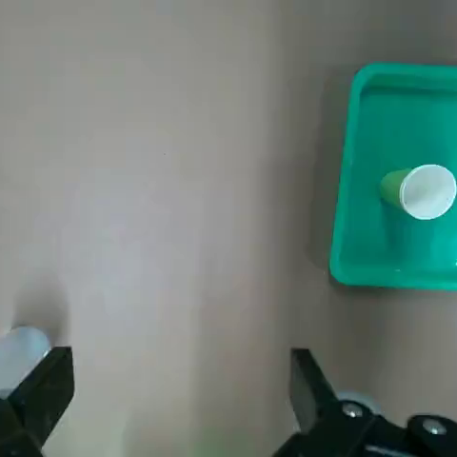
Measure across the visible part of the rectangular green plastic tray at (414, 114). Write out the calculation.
Actual size ≈ 33.7 cm
Edges: (415, 288), (428, 65)
Size in the image = √((428 − 415)² + (288 − 65)²) = 223 px
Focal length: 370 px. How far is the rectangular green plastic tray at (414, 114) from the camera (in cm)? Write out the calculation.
Distance = focal length × actual size ÷ size in the image = 370 × 33.7 ÷ 223 = 55.9 cm
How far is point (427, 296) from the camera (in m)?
0.619
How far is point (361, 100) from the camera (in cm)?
56.0
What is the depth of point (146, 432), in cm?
68.0
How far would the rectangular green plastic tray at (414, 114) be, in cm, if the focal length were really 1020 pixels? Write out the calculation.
Distance = focal length × actual size ÷ size in the image = 1020 × 33.7 ÷ 223 = 154.1 cm
